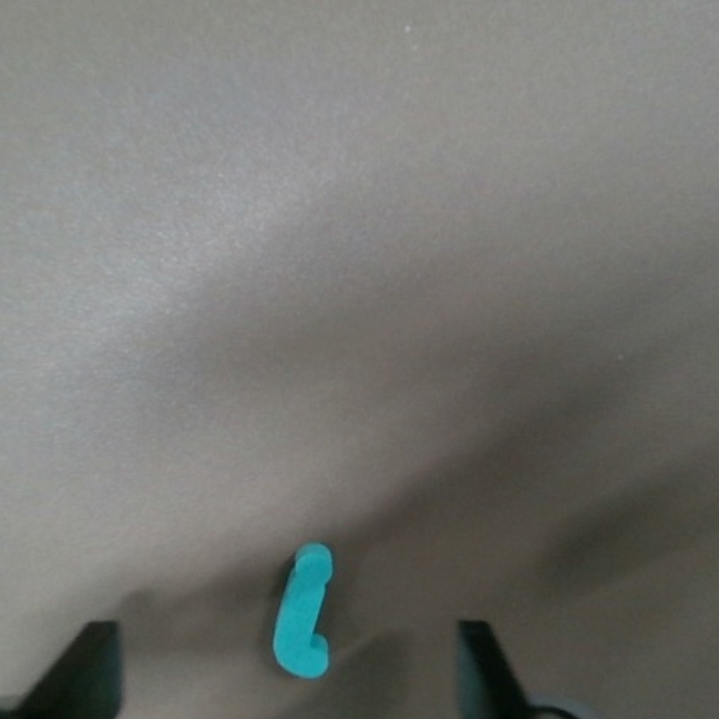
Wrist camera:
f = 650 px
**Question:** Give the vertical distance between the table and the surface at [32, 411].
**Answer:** 0.0 centimetres

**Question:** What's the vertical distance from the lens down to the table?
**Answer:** 16.0 centimetres

